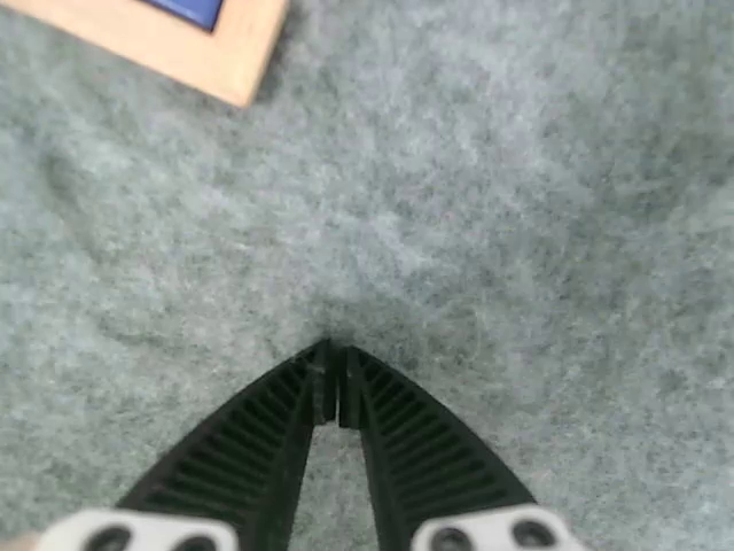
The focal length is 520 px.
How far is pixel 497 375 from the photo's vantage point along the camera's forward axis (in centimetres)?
12.3

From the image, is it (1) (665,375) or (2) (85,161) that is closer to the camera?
(2) (85,161)

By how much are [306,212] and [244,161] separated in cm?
1.6

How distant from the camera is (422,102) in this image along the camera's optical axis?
105mm

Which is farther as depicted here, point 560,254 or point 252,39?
point 560,254

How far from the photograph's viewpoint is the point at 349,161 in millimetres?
107

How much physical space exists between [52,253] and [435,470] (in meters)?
0.088

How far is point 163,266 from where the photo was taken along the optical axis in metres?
0.110

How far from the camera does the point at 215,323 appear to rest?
11.4cm

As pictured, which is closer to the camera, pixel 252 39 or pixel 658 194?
pixel 252 39

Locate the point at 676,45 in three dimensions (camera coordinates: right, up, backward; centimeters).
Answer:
(6.1, 4.7, -10.5)

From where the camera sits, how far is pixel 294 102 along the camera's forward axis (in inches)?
4.03

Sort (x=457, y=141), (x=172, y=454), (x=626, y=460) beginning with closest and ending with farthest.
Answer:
1. (x=172, y=454)
2. (x=457, y=141)
3. (x=626, y=460)

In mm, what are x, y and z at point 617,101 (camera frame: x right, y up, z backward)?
(50, 36, -108)

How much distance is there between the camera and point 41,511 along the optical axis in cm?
12.5

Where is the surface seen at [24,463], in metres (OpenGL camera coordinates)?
(-0.083, -0.044, -0.121)

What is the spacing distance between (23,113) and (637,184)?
125 millimetres

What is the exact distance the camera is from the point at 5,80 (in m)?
0.097

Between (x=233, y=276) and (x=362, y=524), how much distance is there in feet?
0.230

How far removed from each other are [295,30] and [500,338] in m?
0.078

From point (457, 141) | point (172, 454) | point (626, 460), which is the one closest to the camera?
point (172, 454)

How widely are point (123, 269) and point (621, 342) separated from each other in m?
0.113

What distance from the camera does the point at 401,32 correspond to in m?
0.101
